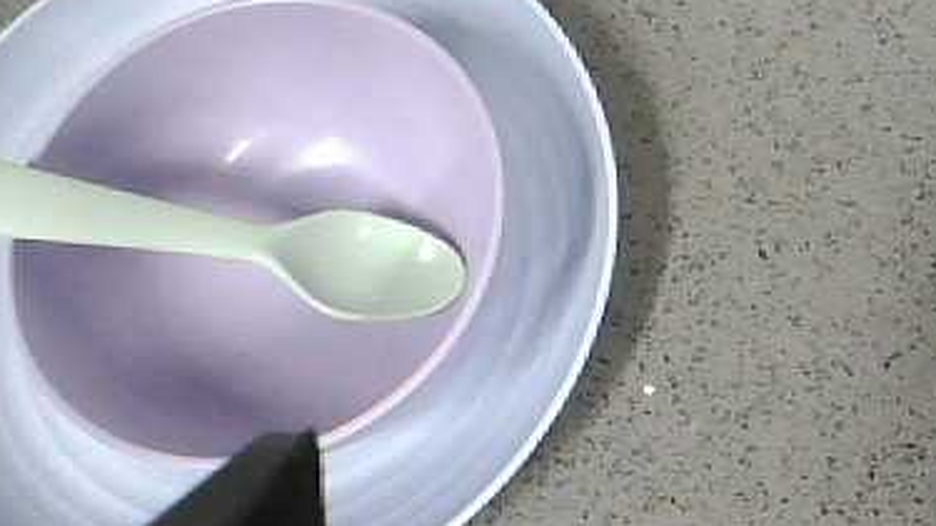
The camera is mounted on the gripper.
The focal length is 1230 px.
The mint-green spoon: still ahead of the fingertips after they advance 20 inches in the direction they face?
no
you're the gripper. is the bowl at 33,487 less than 21 inches from your fingertips?
yes
Could you work out how far sideways the hand must move to line up with the mint-green spoon? No need to be exact. Write numbers in words.
left by three inches
